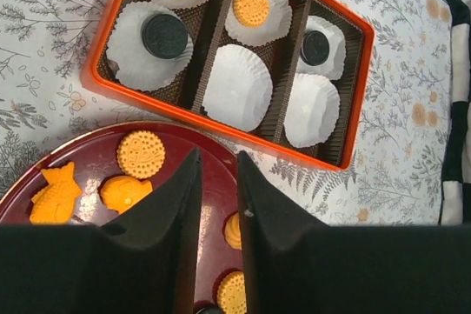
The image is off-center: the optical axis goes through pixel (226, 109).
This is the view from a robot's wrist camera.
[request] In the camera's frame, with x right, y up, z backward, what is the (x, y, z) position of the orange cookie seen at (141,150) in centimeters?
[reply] (-8.4, -4.1, -37.0)
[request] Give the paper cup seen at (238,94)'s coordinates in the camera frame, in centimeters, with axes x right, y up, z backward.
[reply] (1.5, 1.7, -43.7)
